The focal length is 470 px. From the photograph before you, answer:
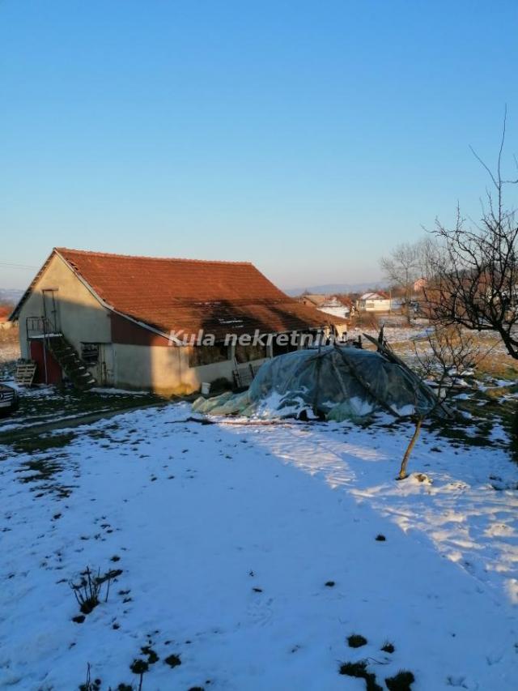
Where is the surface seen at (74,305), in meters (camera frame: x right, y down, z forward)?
(-9.16, -1.97, 23.41)

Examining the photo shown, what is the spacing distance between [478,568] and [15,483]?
8.19m

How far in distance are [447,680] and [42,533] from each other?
18.6ft

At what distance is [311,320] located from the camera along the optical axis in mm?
29688

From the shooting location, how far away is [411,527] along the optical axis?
680 cm

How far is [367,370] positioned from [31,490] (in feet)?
33.9

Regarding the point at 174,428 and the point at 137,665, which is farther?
the point at 174,428

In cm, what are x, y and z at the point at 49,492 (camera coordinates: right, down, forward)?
(-385, 270, 867)

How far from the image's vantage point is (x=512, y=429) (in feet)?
39.0

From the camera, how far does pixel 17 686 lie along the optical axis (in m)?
4.14

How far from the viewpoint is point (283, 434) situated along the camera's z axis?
12680 mm

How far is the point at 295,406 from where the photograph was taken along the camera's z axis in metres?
15.1

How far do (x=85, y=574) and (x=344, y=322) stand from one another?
28.4 metres

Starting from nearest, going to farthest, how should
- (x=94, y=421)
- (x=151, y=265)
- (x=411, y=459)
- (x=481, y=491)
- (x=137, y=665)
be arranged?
(x=137, y=665) → (x=481, y=491) → (x=411, y=459) → (x=94, y=421) → (x=151, y=265)

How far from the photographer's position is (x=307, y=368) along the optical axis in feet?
51.5

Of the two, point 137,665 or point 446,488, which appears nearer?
point 137,665

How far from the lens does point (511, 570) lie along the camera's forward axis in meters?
5.65

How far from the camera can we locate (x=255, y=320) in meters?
25.7

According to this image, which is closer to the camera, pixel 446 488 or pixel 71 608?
pixel 71 608

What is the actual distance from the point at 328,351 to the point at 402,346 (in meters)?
21.3

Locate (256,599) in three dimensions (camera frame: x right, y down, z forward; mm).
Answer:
(-32, 2866, 5324)

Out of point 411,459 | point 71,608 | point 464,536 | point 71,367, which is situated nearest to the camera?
point 71,608

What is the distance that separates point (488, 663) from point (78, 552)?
5.05 metres
